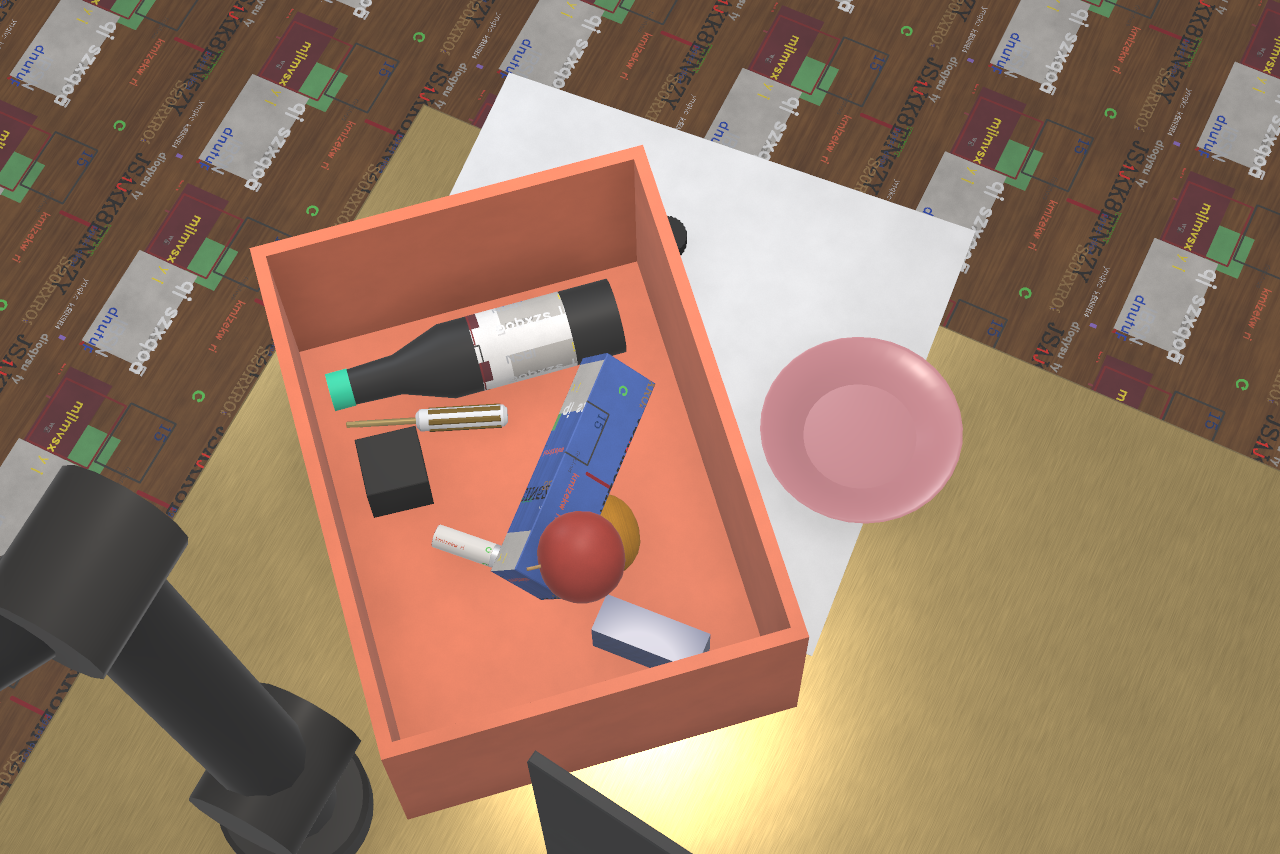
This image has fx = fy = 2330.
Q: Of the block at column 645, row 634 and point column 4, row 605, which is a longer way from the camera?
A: block at column 645, row 634
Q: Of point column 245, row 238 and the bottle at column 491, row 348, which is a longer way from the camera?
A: point column 245, row 238
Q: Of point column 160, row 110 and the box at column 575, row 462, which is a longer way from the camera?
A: point column 160, row 110
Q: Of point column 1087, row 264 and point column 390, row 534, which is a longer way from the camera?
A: point column 1087, row 264
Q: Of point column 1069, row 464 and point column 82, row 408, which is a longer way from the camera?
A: point column 82, row 408
